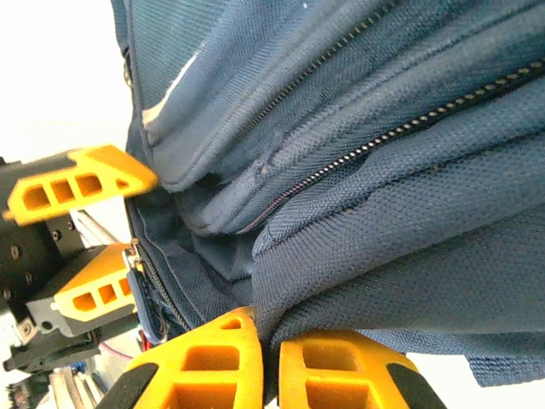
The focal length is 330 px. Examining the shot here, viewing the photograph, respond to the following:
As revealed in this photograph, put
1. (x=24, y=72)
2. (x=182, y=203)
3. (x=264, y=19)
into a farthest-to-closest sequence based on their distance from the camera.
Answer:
(x=24, y=72) > (x=182, y=203) > (x=264, y=19)

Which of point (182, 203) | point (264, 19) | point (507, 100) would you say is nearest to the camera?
point (507, 100)

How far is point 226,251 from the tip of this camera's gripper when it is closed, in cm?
6.6

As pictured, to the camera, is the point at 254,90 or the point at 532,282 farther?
the point at 254,90

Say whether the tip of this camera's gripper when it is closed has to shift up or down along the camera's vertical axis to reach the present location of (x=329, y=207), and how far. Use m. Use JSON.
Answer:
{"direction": "up", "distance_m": 0.035}

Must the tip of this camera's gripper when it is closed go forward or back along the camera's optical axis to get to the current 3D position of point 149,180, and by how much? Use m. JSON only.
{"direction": "forward", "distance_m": 0.061}

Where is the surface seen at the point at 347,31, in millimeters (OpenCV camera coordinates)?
(18, -42, 81)

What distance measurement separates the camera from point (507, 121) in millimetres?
64

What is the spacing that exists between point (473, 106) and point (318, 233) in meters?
0.04

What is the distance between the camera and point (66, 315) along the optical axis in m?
0.16

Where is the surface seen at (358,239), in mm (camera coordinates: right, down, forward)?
(19, 8, 74)

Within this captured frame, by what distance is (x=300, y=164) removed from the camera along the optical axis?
96mm

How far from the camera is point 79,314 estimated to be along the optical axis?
163 mm

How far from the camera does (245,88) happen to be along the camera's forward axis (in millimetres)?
111

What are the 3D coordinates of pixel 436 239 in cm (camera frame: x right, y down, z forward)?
(3.4, 0.7, 6.9)

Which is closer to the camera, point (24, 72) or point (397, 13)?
point (397, 13)

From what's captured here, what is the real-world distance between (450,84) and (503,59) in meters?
0.01

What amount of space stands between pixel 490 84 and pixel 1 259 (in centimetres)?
19.3

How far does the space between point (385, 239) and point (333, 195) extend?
1.8 cm

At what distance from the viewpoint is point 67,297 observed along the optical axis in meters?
0.16

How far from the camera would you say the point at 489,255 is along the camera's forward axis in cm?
7.1

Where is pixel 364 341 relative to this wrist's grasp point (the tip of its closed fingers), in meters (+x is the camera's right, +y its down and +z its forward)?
(0.019, -0.006, -0.022)

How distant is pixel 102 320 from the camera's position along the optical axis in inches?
6.50

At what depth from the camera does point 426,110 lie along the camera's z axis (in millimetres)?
76

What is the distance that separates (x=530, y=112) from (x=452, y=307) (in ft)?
0.14
